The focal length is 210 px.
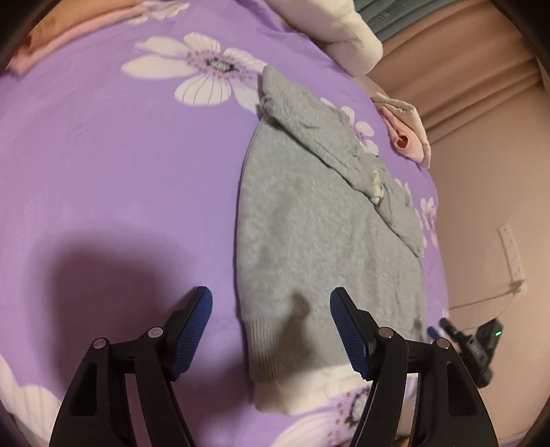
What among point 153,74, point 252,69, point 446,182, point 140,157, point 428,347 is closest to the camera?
point 428,347

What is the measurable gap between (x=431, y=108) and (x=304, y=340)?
1.744 m

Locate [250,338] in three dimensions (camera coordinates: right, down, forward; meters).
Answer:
(-0.014, 0.059, 0.111)

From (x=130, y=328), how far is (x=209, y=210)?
0.297 feet

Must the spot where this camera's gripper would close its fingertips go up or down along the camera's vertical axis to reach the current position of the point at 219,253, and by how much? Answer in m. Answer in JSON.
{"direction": "up", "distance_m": 0.024}

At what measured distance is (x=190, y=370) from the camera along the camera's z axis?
9.2 cm

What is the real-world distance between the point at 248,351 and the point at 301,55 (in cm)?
60.5

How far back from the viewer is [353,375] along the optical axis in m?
0.143

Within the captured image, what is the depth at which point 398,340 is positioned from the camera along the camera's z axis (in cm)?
6.8

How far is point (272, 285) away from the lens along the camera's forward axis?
0.133 meters

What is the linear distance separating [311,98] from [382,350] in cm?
38.8

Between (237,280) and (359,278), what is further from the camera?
(359,278)

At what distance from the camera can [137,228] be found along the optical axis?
0.104m

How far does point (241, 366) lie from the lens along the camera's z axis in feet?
0.362

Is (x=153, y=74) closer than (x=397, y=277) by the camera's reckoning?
Yes

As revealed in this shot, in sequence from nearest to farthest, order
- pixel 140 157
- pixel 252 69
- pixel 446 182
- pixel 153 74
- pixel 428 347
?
pixel 428 347 < pixel 140 157 < pixel 153 74 < pixel 252 69 < pixel 446 182

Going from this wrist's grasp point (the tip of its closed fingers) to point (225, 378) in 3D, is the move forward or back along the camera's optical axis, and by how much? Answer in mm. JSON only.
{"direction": "back", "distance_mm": 29}

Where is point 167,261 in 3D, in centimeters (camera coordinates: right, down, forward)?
(-6.1, 1.4, 10.9)

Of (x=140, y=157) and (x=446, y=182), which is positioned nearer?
(x=140, y=157)

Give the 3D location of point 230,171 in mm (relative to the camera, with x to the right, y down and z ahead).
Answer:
(-35, -52, 163)

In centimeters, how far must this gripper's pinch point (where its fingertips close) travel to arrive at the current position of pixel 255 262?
2.2

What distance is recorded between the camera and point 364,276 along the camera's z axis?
0.216m

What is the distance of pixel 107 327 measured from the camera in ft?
0.244

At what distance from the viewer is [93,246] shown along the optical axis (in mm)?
84

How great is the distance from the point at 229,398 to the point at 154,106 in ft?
0.739

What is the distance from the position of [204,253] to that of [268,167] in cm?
9.8

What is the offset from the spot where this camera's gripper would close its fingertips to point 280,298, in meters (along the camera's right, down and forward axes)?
(0.004, 0.006, 0.002)
